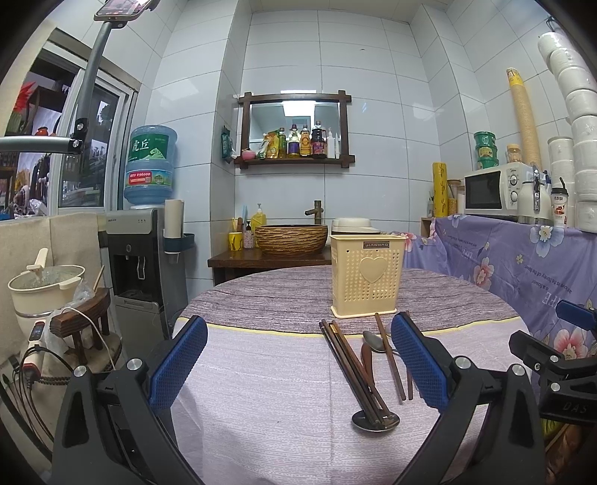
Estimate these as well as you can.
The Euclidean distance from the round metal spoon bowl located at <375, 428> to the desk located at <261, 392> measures 133 mm.
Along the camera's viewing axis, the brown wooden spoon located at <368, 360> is 271 mm out.
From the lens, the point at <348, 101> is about 1320 mm away.
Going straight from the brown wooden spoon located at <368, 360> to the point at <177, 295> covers 1026 mm.
